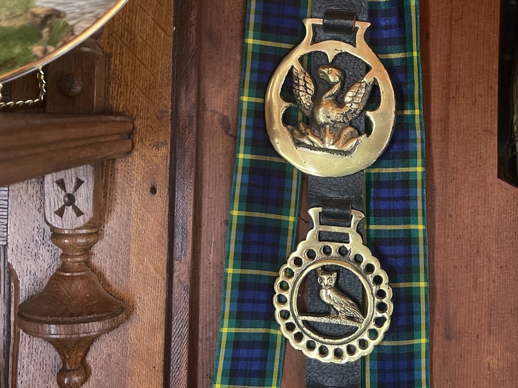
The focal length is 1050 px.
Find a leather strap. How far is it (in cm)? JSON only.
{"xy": [336, 193], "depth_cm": 60.7}
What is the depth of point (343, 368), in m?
0.607
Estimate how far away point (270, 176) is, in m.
0.617
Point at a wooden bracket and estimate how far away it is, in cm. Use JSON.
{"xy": [74, 234], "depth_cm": 58.3}
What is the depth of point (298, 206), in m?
0.622
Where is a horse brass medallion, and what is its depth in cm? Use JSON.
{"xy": [330, 107], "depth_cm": 59.5}
